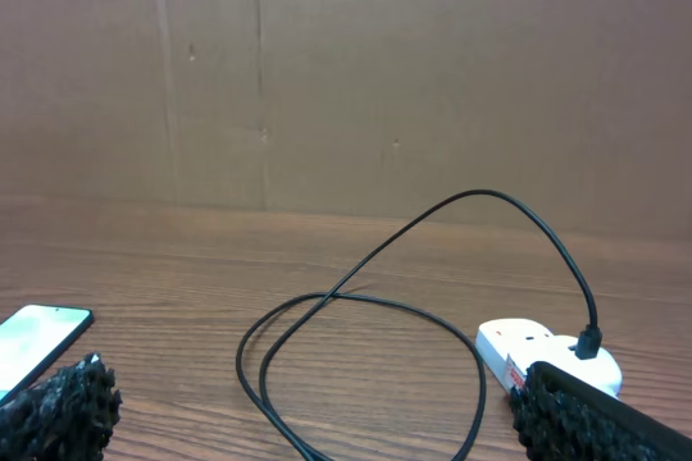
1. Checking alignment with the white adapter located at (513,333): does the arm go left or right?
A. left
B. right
B.
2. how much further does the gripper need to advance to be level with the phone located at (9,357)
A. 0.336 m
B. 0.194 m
B.
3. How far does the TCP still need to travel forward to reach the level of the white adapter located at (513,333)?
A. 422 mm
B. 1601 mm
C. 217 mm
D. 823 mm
C.
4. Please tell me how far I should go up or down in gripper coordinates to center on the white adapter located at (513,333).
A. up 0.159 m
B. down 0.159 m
B.
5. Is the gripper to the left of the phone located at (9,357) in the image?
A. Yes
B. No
B.
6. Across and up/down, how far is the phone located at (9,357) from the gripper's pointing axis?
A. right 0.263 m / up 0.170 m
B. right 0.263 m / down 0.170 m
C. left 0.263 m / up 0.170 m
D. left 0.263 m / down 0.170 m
D.
